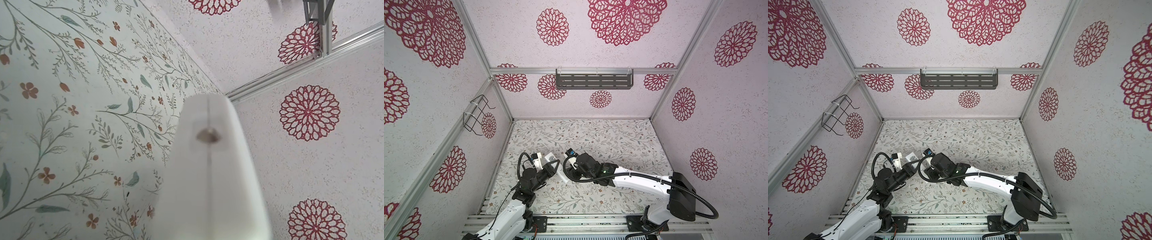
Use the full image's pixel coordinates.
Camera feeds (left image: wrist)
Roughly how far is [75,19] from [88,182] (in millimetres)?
209

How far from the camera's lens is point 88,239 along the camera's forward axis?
233mm

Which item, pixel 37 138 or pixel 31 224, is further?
pixel 37 138

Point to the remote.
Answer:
(209, 200)

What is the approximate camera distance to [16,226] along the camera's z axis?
187mm

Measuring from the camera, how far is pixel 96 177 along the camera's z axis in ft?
0.87

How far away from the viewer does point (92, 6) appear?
0.36 m

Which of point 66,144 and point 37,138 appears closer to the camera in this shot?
point 37,138

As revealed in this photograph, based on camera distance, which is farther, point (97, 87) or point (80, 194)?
point (97, 87)

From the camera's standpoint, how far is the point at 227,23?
2.219 ft

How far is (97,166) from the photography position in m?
0.27

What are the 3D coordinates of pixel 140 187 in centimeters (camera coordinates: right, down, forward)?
(-6.9, 8.6, 32.0)

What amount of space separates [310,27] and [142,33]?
1.866 feet

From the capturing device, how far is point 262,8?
25.50 inches

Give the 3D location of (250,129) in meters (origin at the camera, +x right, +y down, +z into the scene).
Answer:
(0.240, 0.036, 0.918)

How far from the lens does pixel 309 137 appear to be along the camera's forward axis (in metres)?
0.79

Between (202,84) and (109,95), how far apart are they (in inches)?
16.31

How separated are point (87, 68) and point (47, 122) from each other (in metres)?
0.10
